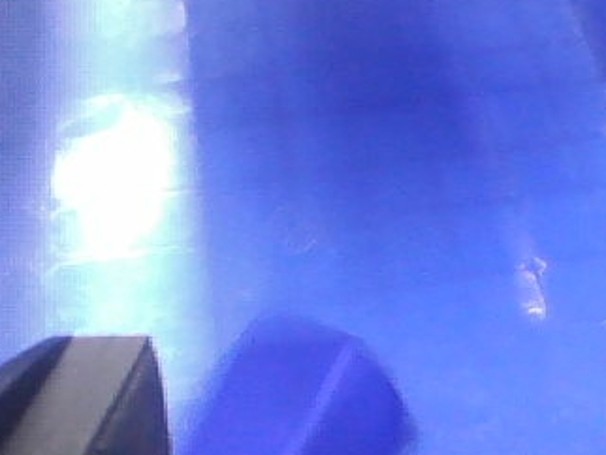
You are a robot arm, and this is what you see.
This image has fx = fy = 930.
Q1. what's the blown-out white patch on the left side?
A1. It's glare from a light reflecting off the shiny surface.

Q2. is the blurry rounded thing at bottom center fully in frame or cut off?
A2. It's cut off by the bottom edge of the frame.

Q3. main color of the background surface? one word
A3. Blue

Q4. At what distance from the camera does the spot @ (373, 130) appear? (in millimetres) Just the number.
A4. 405

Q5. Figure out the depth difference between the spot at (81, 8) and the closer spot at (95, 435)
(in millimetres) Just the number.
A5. 357

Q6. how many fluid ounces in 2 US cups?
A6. There are 16 US fluid ounces in 2 US cups.

